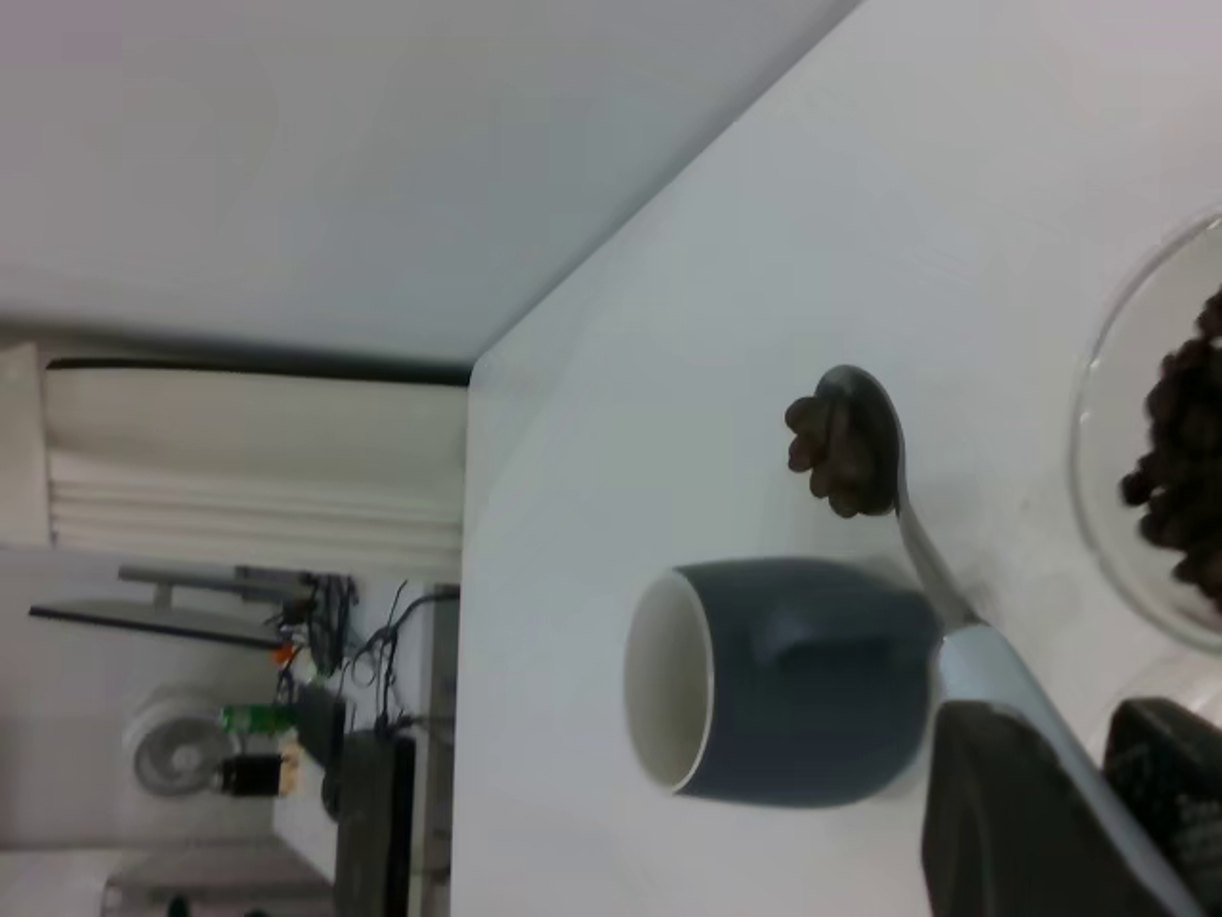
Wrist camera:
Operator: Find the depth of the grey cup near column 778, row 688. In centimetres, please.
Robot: 37.8 centimetres or so.
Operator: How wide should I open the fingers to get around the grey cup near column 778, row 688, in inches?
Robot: Just about 4.4 inches.
